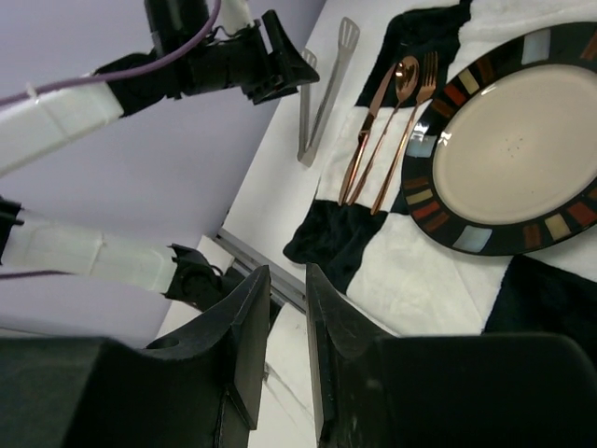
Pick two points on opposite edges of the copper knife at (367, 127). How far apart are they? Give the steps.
True size ≈ 21.0 cm
Opposite edges: (338, 204), (390, 67)
Size in pixels = √((390 − 338)² + (204 − 67)²) = 147 px
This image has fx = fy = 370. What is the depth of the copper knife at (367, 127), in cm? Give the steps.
Depth = focal length × true size ÷ size in pixels = 370 × 21.0 ÷ 147 = 52.9 cm
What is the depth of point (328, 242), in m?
0.491
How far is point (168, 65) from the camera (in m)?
0.408
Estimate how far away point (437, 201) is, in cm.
37.5
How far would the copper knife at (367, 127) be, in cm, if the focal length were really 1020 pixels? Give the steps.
Depth = focal length × true size ÷ size in pixels = 1020 × 21.0 ÷ 147 = 145.7 cm
